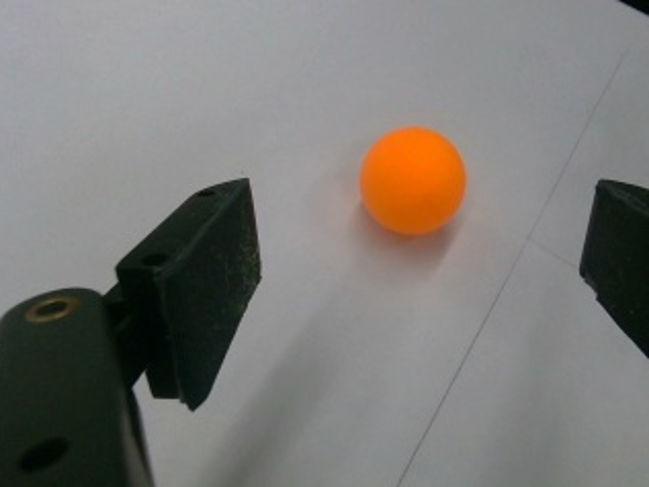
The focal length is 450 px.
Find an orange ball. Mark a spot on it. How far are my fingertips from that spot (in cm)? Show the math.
Where the fingertips would meet: pixel (412, 226), depth ≈ 10.8 cm
Orange ball: pixel (412, 174), depth ≈ 15.2 cm
Ahead = object depth − fingertip depth = 15.2 − 10.8 = 4.4 cm
Right of the fingertips ≈ 0.2 cm
Down from the fingertips ≈ -2.0 cm
Distance = √(ahead² + right² + down²) = √(4.4² + 0.2² + (-2.0)²) = 4.8 cm
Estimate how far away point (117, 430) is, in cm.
4.8
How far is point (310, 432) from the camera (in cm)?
13.6
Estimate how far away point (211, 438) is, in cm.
13.0
